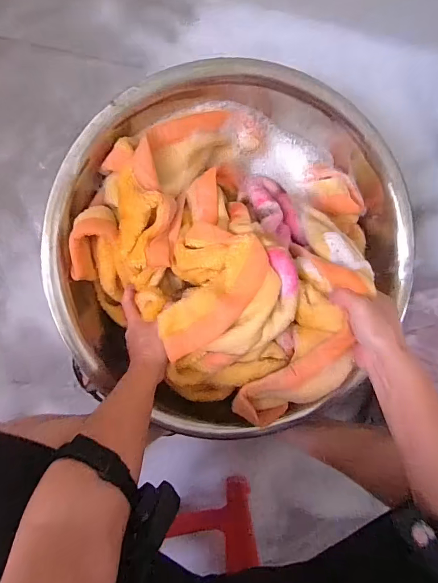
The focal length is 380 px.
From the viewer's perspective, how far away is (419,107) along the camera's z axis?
2.468ft

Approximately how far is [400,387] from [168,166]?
1.455 feet

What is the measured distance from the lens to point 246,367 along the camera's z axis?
1.789 feet

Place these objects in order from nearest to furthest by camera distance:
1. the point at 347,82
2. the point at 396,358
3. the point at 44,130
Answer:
the point at 396,358 → the point at 44,130 → the point at 347,82

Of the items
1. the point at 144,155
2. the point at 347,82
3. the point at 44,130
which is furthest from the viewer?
the point at 347,82

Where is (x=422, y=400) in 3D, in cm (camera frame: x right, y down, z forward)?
(21.7, 11.6, 40.2)

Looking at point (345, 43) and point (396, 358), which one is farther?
point (345, 43)

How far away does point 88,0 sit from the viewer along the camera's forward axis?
2.259 ft

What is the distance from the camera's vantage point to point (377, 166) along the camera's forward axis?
603mm

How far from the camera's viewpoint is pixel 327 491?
0.819 metres

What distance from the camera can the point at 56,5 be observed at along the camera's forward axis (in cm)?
67.6

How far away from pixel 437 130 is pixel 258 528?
92.9 cm

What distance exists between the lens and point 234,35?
28.18 inches

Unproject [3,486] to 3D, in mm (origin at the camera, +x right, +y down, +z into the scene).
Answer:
(-215, 194, 375)

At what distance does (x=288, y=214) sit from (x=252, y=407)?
0.300 m

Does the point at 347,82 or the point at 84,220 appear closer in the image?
the point at 84,220

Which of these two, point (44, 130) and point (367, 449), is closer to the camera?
point (367, 449)

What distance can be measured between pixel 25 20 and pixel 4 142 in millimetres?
218

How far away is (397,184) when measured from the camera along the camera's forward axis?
1.977ft

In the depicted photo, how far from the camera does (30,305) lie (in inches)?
28.11

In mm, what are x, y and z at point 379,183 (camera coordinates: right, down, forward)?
(263, -178, 618)

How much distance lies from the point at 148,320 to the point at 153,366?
0.272 feet

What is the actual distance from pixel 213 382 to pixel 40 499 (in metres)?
0.285
